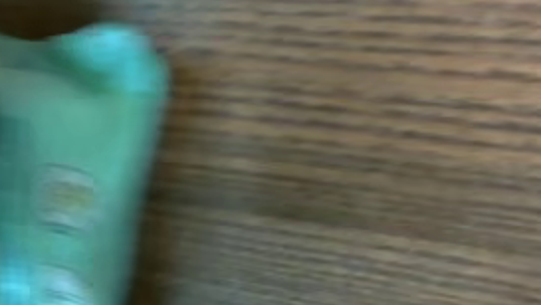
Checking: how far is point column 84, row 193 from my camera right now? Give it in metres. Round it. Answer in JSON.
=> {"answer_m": 0.12}
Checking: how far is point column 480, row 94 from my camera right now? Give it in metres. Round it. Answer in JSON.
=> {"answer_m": 0.11}
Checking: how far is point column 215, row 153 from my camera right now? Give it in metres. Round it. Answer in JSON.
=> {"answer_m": 0.13}
